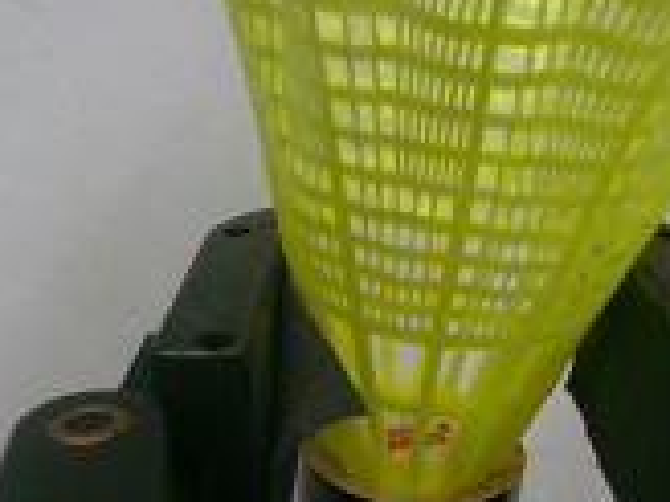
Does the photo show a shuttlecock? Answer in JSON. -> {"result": true}
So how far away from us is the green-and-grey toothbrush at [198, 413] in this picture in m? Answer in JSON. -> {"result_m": null}
